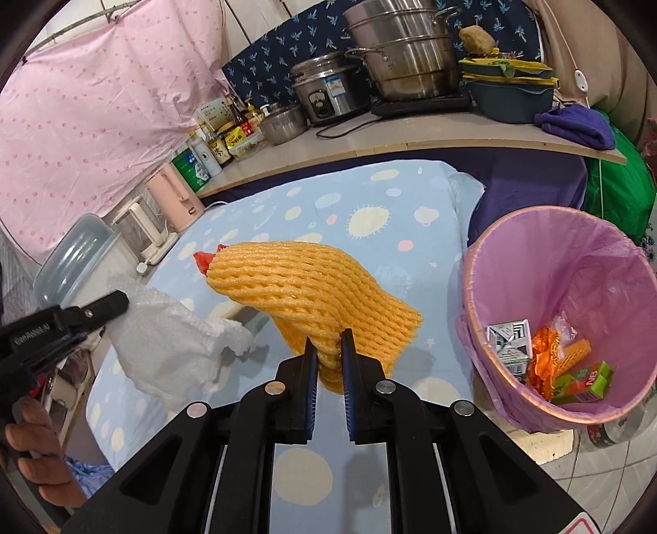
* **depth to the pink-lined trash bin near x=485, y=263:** 22.0cm
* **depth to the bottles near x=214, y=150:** 94.4cm
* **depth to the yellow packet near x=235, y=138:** 97.8cm
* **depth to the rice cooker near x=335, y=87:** 66.4cm
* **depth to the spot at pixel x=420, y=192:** 35.7cm
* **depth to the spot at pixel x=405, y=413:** 6.4cm
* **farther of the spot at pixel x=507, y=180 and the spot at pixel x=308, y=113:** The spot at pixel x=308, y=113
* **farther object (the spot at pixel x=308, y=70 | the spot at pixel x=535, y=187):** The spot at pixel x=308, y=70
